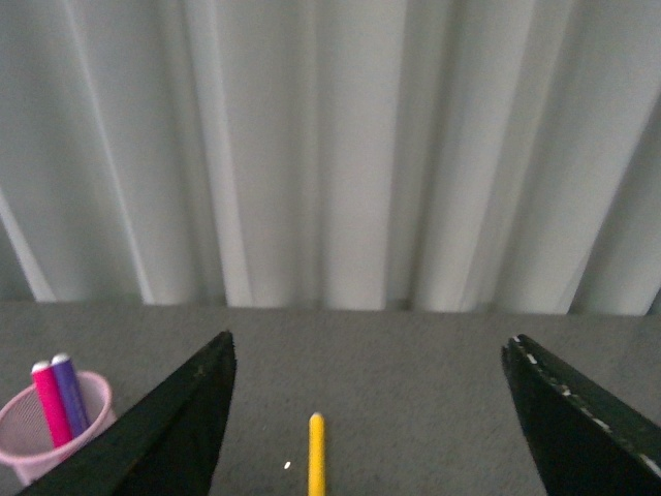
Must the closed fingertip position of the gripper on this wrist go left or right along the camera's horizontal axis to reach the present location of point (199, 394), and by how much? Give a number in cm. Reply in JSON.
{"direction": "left", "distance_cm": 3.3}

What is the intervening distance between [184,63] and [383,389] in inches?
18.28

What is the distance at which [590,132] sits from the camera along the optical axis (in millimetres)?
513

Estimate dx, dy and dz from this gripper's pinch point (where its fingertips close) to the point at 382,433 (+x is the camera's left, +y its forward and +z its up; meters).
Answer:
(-0.050, 0.354, -0.178)

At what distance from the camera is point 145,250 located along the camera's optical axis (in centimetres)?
58.4

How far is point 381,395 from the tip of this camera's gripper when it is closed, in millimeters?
433

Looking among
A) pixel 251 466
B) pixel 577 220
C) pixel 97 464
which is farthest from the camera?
pixel 577 220

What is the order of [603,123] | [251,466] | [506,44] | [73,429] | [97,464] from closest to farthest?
[97,464]
[73,429]
[251,466]
[506,44]
[603,123]

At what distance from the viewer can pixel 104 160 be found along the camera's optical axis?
0.504m

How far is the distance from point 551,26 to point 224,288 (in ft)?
1.817

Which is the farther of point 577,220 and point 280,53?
point 577,220

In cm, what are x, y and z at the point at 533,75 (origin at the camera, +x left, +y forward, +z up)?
(-24.3, 49.0, 21.3)

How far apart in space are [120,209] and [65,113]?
5.52 inches

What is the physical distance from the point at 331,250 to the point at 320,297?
10.5 cm

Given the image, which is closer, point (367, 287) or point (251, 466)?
point (251, 466)

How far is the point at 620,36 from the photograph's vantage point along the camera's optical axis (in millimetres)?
459

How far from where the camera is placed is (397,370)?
1.768ft

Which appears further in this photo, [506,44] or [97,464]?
[506,44]

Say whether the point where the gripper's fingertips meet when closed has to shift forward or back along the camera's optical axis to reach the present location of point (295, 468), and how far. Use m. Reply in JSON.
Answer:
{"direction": "forward", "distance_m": 0.317}

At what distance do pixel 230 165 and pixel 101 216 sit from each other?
255 mm

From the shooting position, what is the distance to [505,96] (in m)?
0.487

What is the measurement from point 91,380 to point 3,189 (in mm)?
334

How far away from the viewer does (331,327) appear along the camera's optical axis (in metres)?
0.613

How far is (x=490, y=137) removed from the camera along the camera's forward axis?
514mm

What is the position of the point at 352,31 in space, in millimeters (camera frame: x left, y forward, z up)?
(-24, 453, 246)

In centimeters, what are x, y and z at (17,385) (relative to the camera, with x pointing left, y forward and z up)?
(38.9, 50.5, -16.5)

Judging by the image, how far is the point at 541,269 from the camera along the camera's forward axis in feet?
2.055
